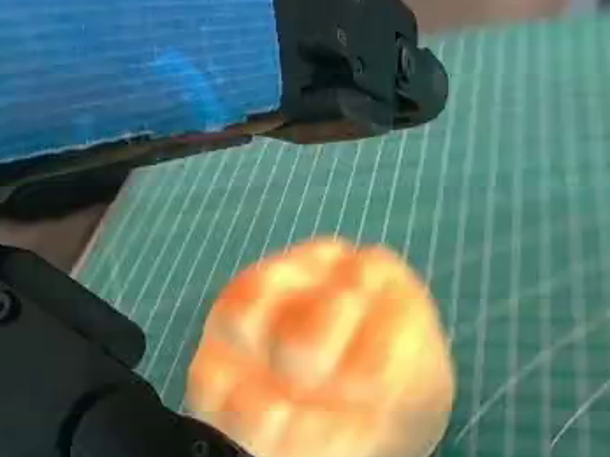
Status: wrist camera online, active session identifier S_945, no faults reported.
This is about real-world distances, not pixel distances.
**Question:** How far do you reckon point x=236, y=420 is from point x=188, y=252?
**Answer:** About 128 mm.

**Question:** How far away from the viewer does the bread at x=322, y=368 sit?
**Answer:** About 177 mm.

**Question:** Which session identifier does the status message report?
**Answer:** S_945

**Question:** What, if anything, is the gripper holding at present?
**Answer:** The gripper does not appear to be holding anything.

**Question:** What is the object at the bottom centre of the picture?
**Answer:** It is a rounded, golden-orange item that resembles a bread roll.

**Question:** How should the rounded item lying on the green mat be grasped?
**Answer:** Gently, with light pressure from both sides.

